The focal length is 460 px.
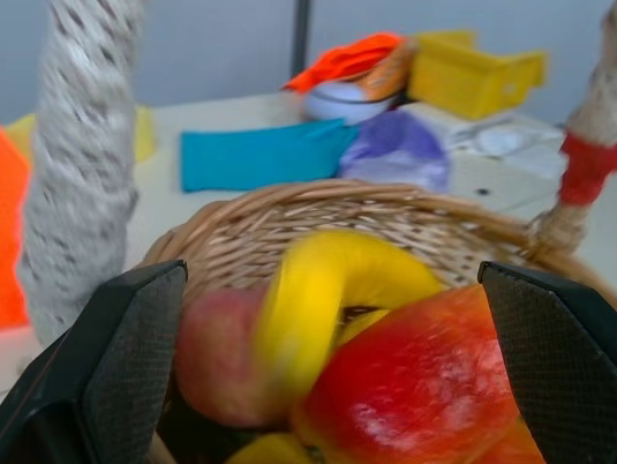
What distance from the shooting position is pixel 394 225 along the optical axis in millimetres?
239

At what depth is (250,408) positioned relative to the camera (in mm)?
177

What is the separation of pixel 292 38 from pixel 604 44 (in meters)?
0.812

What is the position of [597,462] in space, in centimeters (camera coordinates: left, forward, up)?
(-4.2, 6.6, -3.4)

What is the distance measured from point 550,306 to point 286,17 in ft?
2.940

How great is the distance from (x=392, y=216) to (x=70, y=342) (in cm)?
19.1

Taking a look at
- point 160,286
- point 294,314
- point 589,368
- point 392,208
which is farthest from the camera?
point 392,208

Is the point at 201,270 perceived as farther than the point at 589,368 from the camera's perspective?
Yes

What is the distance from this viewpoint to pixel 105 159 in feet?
0.264

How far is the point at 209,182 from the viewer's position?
42.6 centimetres

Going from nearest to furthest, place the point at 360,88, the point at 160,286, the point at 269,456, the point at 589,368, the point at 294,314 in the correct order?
1. the point at 589,368
2. the point at 160,286
3. the point at 294,314
4. the point at 269,456
5. the point at 360,88

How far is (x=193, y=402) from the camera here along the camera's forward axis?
0.616 ft

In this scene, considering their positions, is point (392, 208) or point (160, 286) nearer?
point (160, 286)

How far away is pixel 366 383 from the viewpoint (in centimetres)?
14.0

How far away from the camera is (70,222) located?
0.084 m

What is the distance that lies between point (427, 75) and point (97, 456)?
0.604 m

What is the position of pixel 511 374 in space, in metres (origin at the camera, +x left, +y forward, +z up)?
(-0.042, 0.094, -0.029)

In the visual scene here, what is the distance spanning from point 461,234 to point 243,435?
139 millimetres

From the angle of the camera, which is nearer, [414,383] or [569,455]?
[569,455]

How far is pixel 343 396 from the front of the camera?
0.458 ft

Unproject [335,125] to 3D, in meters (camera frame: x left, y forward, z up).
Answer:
(-0.029, 0.522, 0.121)

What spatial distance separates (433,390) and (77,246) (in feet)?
0.350

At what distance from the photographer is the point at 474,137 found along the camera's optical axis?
57.6cm
